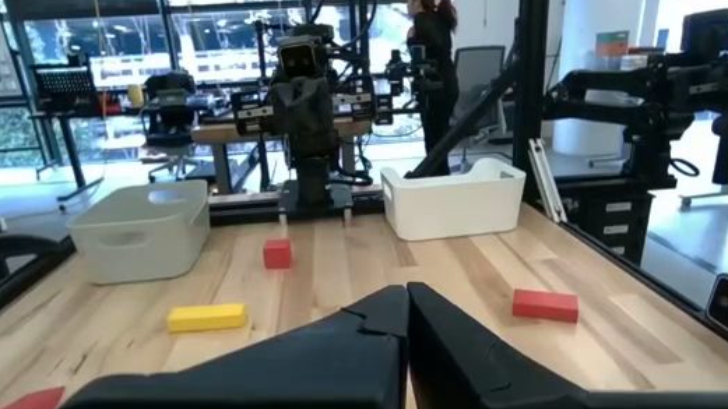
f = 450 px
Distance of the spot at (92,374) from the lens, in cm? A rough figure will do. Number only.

38

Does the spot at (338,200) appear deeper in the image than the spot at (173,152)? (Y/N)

N

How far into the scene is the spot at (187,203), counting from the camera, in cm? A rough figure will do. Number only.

72

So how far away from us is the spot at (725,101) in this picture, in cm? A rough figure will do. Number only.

70

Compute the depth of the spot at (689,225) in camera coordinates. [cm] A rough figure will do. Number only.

288

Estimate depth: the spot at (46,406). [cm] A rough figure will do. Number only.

33

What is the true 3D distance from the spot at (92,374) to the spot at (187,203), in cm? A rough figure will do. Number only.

37

